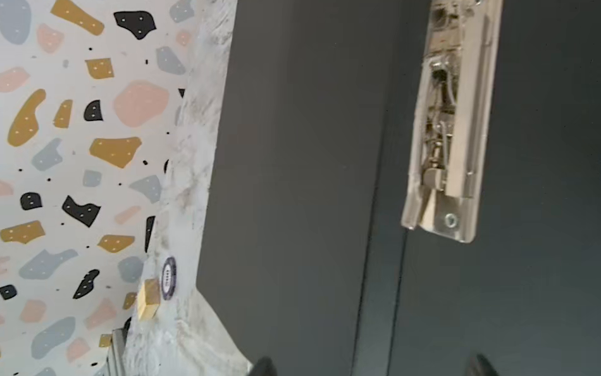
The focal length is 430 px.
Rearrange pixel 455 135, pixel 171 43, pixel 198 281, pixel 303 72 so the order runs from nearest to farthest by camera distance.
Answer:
pixel 455 135
pixel 303 72
pixel 198 281
pixel 171 43

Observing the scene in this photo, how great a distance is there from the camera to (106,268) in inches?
25.14

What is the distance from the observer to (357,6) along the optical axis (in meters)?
0.227

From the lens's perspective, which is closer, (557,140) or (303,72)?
(557,140)

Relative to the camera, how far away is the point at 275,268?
11.12 inches

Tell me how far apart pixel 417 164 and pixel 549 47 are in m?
0.069

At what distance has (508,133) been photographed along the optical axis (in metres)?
0.142

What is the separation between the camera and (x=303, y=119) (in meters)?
0.267

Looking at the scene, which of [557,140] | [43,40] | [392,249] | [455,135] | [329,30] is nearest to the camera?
[557,140]

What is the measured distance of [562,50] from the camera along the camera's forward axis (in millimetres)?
127

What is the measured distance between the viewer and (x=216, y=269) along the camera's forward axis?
0.374 m

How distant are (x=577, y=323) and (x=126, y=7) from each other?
0.538 meters

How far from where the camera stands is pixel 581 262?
0.121 meters

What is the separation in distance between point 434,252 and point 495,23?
0.088 m

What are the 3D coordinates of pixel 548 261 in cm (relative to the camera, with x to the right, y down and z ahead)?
(8.0, 2.2, 12.9)

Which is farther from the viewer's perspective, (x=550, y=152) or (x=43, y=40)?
(x=43, y=40)

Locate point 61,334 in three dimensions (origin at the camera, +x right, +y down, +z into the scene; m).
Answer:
(-0.308, 0.176, 0.651)

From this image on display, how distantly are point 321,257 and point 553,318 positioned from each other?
0.422 ft

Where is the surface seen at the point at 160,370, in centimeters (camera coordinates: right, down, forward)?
(-13.5, 16.9, 48.3)

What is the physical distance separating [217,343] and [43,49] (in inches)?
14.27

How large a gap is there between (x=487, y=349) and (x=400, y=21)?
139 millimetres

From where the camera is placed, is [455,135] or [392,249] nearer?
[455,135]

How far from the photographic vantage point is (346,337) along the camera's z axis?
0.215 metres
